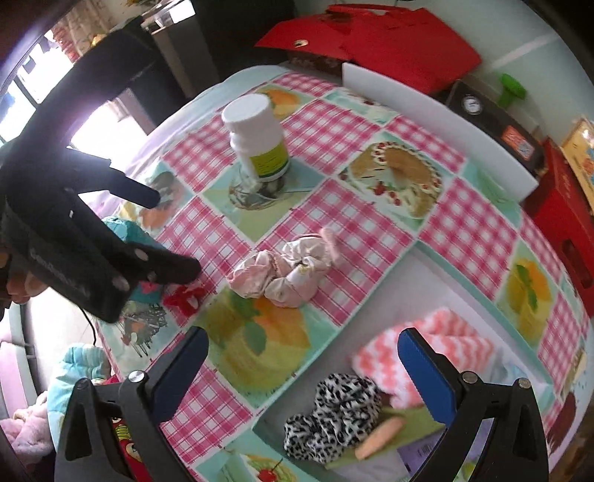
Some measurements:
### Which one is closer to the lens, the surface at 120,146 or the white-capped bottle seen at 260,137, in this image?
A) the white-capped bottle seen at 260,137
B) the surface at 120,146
A

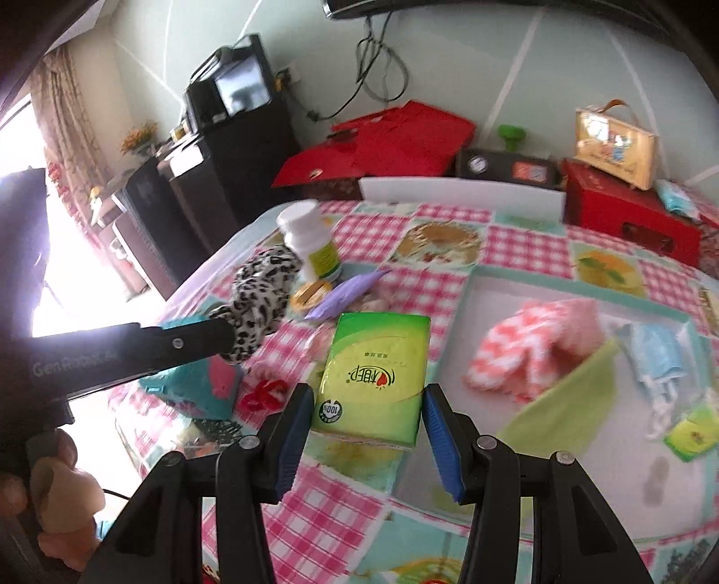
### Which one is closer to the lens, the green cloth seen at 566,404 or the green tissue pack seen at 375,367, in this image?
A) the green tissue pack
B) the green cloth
A

